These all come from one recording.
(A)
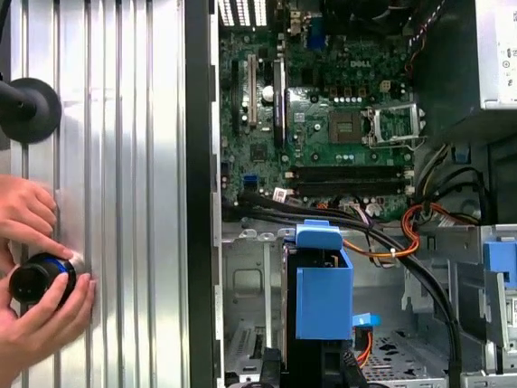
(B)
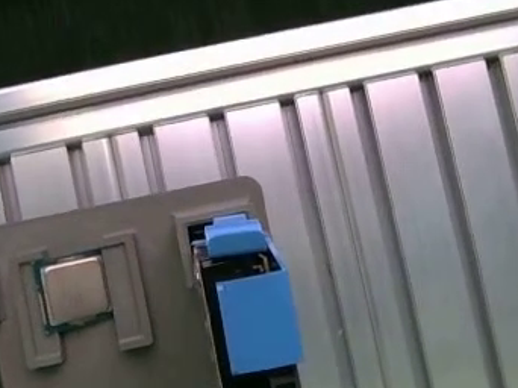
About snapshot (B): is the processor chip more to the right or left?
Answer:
Left.
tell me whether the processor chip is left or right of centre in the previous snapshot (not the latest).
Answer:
Right.
